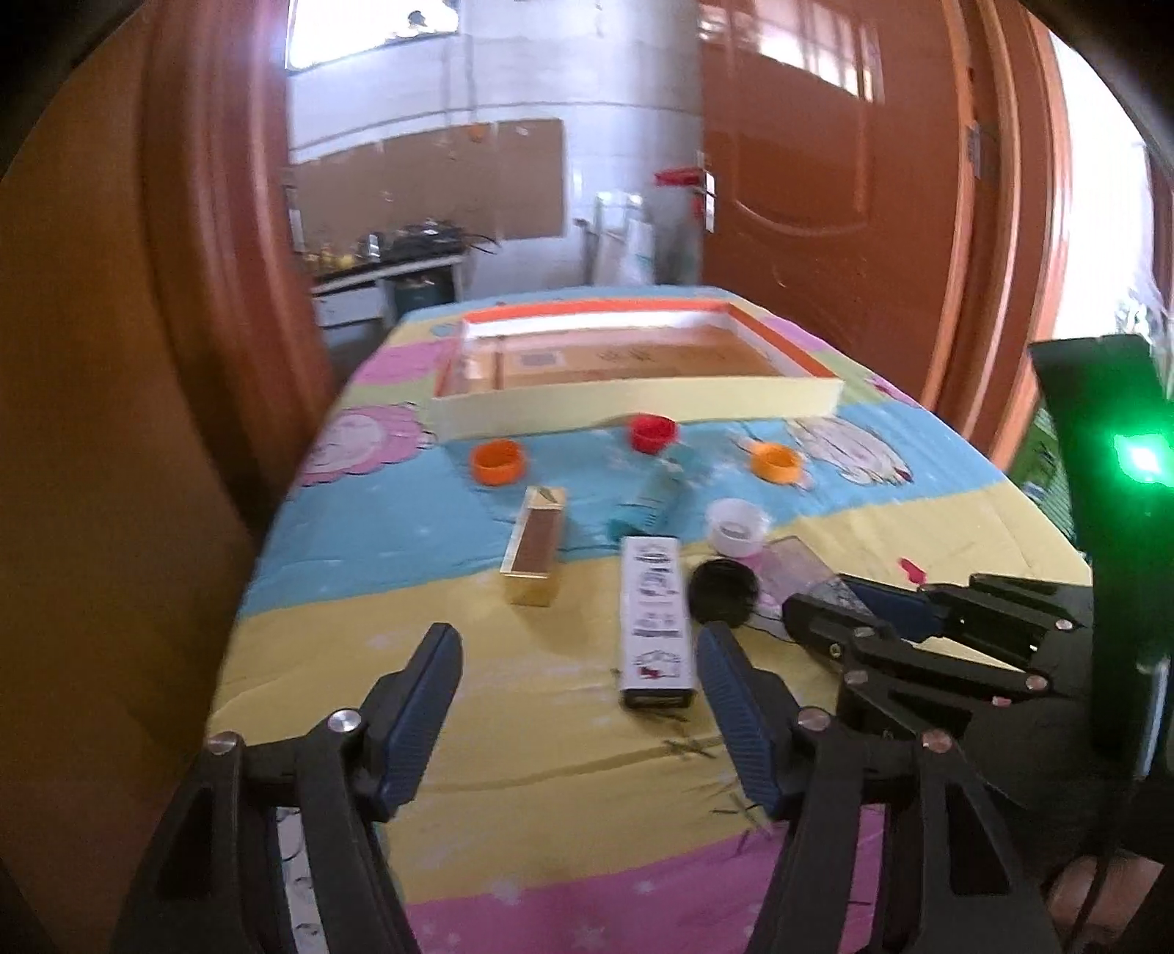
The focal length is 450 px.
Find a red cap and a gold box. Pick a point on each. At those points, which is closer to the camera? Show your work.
Red cap: pixel (650, 432), depth ≈ 28.0 cm
Gold box: pixel (532, 555), depth ≈ 18.0 cm
Compare the depths: 18.0 < 28.0
Answer: gold box
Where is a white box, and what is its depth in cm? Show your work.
Location: (654, 617)
Edges: (621, 622), (689, 622)
Span in the image = 689 − 621 = 68 px
Actual span ≈ 2.5 cm
Depth = focal length × actual span / span in the image = 450 × 2.5 / 68 = 16.5 cm
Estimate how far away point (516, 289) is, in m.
2.037
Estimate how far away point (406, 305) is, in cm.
164.7
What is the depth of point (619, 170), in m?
1.787
